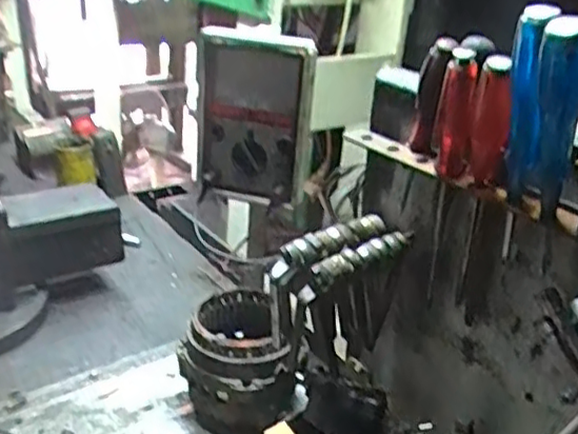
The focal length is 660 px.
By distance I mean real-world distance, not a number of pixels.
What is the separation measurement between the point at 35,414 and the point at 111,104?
1782 mm

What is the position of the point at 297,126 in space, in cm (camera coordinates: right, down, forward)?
(0.9, -9.5, 69.9)

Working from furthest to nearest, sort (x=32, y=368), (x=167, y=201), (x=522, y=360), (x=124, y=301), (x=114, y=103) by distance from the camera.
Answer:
(x=114, y=103)
(x=167, y=201)
(x=124, y=301)
(x=32, y=368)
(x=522, y=360)

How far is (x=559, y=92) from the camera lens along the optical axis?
1.340 ft

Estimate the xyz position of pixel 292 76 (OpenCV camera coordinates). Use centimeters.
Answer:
(0.3, -14.3, 67.3)

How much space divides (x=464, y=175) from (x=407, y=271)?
0.444ft

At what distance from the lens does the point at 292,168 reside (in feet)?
2.39

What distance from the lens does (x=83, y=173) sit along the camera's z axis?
127.5 centimetres

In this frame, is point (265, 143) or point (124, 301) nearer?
point (265, 143)

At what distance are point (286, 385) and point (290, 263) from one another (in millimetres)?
172

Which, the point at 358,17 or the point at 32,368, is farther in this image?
the point at 358,17

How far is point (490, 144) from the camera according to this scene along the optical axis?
0.49 m

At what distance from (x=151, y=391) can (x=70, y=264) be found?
295 mm

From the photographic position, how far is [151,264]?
43.72 inches

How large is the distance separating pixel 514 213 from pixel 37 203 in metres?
0.70

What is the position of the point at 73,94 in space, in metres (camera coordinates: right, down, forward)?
(-0.725, -0.412, 2.208)

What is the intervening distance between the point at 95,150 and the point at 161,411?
2.027 feet

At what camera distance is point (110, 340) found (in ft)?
3.31

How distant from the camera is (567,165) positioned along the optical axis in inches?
17.34

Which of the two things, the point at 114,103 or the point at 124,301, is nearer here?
the point at 124,301

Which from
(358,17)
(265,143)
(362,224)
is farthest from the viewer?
(358,17)

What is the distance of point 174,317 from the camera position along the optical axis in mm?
1096

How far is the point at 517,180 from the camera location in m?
0.48
